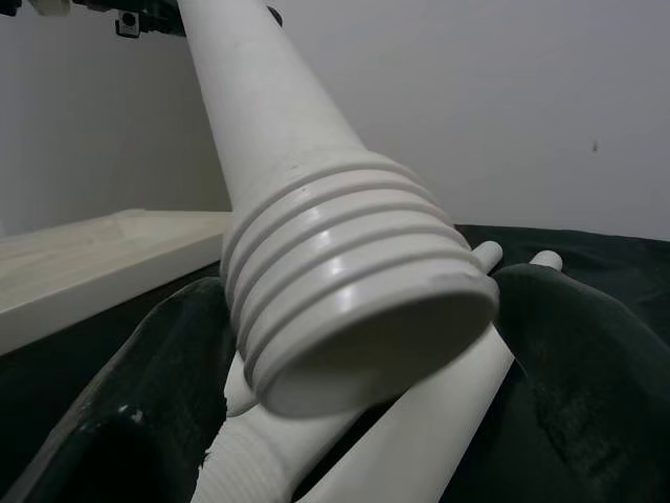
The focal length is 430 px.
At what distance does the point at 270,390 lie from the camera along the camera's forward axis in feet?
0.216

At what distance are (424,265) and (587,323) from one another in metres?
0.029

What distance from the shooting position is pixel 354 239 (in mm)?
63

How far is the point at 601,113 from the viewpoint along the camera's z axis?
44.7 cm

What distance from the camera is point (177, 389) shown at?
6.3cm

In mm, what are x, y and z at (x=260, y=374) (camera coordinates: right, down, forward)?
(-11, 19, 64)

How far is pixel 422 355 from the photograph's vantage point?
81 millimetres

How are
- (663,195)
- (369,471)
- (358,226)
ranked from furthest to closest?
(663,195) > (369,471) > (358,226)

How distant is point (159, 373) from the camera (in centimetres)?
6.1

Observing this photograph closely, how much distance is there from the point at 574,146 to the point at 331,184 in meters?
0.487

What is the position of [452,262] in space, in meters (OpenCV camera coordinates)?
(0.019, 0.003, 0.069)

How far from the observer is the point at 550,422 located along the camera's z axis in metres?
0.074

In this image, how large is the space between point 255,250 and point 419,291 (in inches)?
1.12

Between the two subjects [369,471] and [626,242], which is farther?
[626,242]

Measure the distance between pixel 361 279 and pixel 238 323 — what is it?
0.083ft

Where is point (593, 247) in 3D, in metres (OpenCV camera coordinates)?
(0.271, 0.002, 0.444)

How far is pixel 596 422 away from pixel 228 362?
6.1cm

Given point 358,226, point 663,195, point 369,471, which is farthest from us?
point 663,195

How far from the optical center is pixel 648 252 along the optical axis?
42.4 centimetres

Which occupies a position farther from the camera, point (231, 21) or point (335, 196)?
point (231, 21)

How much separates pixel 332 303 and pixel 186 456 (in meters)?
0.033

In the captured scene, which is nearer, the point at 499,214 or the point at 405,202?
the point at 405,202

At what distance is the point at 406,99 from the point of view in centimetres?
54.4
